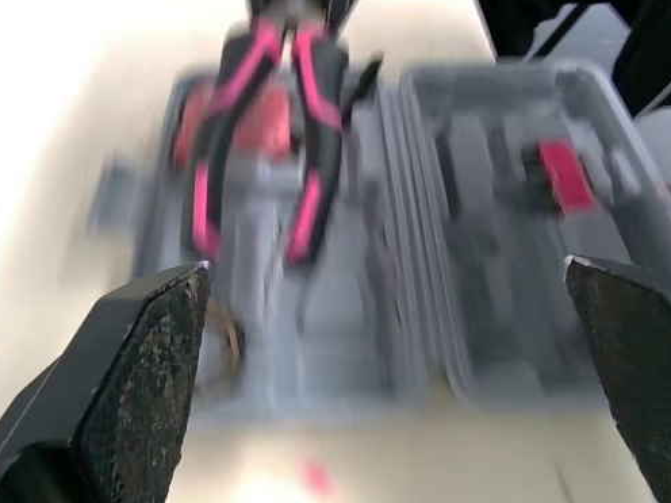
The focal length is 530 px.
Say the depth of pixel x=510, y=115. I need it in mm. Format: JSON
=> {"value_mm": 292}
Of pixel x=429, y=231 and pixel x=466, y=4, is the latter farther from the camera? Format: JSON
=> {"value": true}
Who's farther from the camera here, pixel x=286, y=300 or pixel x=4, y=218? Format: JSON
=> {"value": "pixel x=4, y=218"}
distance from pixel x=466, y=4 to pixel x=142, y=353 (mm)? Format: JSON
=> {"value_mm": 377}
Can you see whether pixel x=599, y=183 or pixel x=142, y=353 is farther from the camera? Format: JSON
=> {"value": "pixel x=599, y=183"}
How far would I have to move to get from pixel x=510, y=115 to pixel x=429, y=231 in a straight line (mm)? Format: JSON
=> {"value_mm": 103}
